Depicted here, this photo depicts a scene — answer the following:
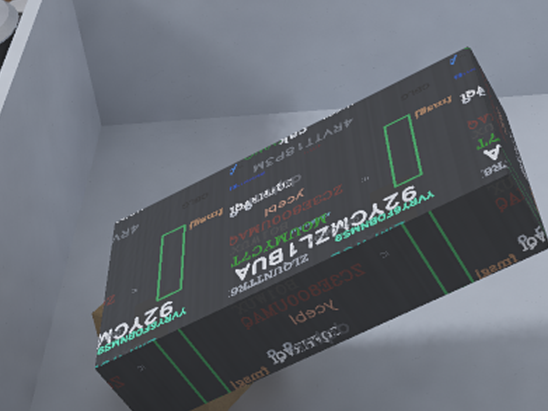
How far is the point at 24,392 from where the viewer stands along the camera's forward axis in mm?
592

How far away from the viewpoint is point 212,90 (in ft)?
2.512

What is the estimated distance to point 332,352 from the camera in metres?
0.605

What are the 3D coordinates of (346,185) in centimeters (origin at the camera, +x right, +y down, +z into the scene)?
(2.8, -0.8, 49.9)

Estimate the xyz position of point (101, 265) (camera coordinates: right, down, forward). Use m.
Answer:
(-0.090, 0.031, 0.676)

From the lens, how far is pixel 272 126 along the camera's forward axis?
763 mm

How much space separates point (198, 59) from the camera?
75.3cm

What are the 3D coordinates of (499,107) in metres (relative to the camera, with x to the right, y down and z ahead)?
(0.093, -0.041, 0.531)

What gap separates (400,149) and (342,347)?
0.141 meters

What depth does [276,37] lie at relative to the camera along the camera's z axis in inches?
29.21

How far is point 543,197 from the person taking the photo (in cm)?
68.1

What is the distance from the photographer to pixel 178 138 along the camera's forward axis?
76.4 cm

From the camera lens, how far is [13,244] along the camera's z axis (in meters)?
0.590
